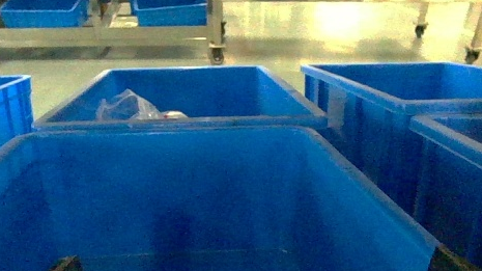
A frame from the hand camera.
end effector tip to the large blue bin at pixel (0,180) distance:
33.9 centimeters.
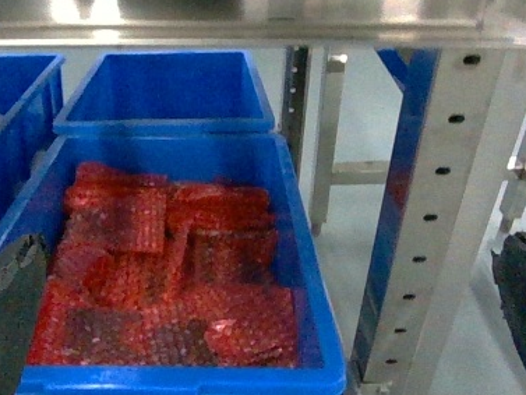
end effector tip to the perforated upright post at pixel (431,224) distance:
41.9 centimeters.
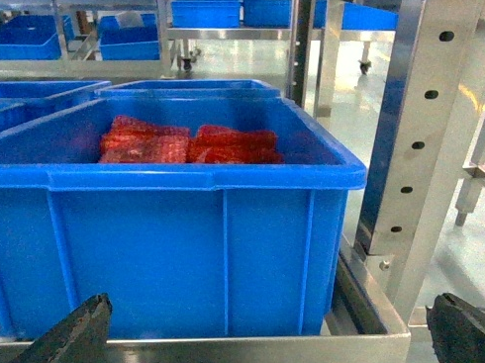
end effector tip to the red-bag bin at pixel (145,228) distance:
22.3 centimeters.
